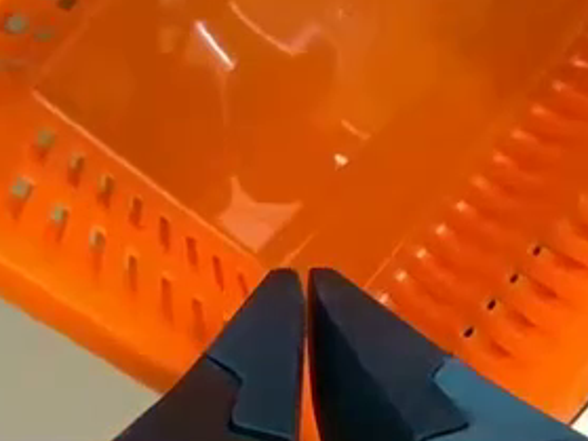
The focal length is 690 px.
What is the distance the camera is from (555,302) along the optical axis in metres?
0.169

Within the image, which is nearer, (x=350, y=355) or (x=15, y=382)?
(x=350, y=355)

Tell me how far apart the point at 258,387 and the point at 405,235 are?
0.157 metres

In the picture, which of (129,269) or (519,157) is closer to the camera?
(129,269)

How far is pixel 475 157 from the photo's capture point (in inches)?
8.66

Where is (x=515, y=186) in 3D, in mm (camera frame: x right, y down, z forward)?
(65, -10, 206)

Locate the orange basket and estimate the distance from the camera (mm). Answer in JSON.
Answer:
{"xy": [279, 91], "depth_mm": 200}

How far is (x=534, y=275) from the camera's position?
17.9 cm

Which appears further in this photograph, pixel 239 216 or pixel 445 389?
pixel 239 216

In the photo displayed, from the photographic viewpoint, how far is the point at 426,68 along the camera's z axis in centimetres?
20.9

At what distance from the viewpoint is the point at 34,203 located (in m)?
0.133

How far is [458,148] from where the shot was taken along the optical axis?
219mm

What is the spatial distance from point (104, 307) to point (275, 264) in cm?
9.2

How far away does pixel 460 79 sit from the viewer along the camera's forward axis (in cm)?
21.3

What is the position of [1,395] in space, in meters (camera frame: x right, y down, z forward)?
(-0.095, 0.057, 0.219)

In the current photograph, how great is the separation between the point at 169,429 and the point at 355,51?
6.24 inches

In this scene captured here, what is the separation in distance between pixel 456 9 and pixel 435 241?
0.231 ft

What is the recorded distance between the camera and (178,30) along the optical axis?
187mm
